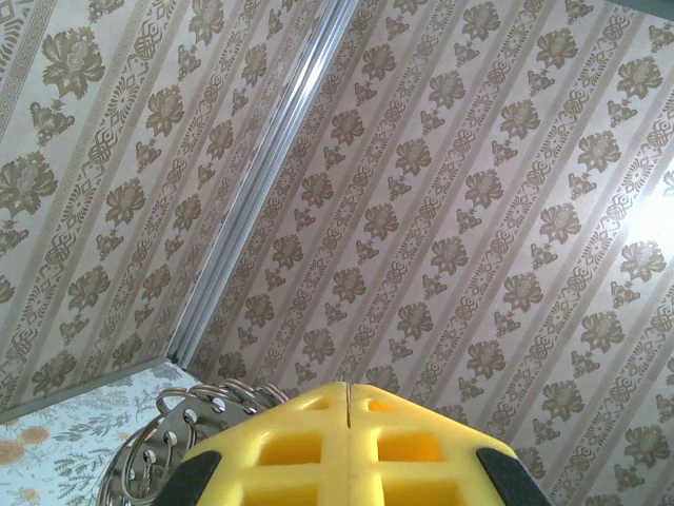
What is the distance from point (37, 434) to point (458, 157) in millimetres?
753

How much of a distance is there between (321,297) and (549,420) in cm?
45.8

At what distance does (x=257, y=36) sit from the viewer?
63.9 centimetres

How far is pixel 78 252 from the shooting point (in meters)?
0.528

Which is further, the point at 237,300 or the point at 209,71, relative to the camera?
the point at 237,300

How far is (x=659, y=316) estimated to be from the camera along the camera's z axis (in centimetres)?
66.6

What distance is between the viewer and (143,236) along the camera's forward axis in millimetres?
625

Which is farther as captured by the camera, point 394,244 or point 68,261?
point 394,244

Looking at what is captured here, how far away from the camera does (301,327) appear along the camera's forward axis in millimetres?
814

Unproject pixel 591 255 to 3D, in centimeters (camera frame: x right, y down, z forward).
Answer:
(42.6, 0.3, 69.2)

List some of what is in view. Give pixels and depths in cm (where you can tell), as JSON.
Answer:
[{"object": "beaded keyring", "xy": [179, 432]}, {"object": "patterned wall", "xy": [475, 190], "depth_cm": 73.8}]

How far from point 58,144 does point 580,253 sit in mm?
768

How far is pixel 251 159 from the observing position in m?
0.799

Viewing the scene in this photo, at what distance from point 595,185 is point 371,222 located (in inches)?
15.37

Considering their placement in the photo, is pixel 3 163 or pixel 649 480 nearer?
pixel 3 163

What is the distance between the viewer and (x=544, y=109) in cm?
71.1

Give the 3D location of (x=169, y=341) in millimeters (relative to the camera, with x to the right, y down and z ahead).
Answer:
(-354, 180, 842)

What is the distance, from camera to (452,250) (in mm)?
747
